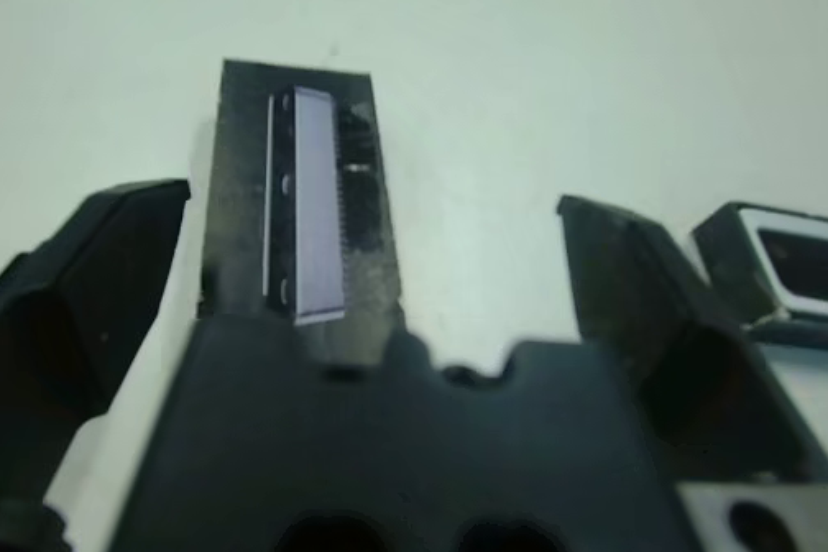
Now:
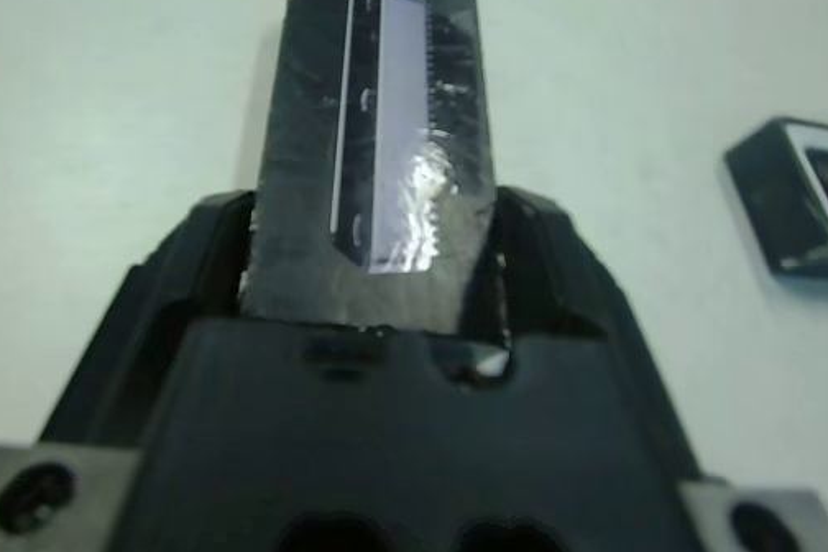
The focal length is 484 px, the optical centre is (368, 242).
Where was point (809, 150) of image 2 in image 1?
[761, 231]
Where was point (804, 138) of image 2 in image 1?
[757, 220]
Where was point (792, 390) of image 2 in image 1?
hidden
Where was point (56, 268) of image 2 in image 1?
hidden
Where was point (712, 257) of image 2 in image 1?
hidden
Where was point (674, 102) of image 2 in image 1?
[649, 185]
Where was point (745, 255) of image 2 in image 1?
hidden
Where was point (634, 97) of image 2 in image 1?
[613, 180]
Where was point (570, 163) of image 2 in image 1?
[551, 233]
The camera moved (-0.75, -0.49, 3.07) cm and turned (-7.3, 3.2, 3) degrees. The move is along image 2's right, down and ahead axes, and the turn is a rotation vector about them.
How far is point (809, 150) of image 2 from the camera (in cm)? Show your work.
Match in image 1: (761, 231)
Lens distortion: small
Without the rotation = (761, 231) rotated by (7.3, -3.2, -3) degrees = (720, 151)
Disparity in x = 720 - 809 = -89 px
Pixels from centre = 720 - 368 = 352 px
Depth = (focal length * move right - pixels from centre * move ahead) / disparity = (484 * (-0.75) - 352 * 3.07) / (-89) = (-363 - 1080.64) / (-89) = -1443.64 / (-89) = 16.2 cm
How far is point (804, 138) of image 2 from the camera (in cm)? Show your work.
Match in image 1: (757, 220)
Lens distortion: small
Without the rotation = (757, 220) rotated by (7.3, -3.2, -3) degrees = (717, 140)
Disparity in x = 717 - 804 = -87 px
Pixels from centre = 717 - 368 = 349 px
Depth = (focal length * move right - pixels from centre * move ahead) / disparity = (484 * (-0.75) - 349 * 3.07) / (-87) = (-363 - 1071.43) / (-87) = -1434.43 / (-87) = 16.5 cm
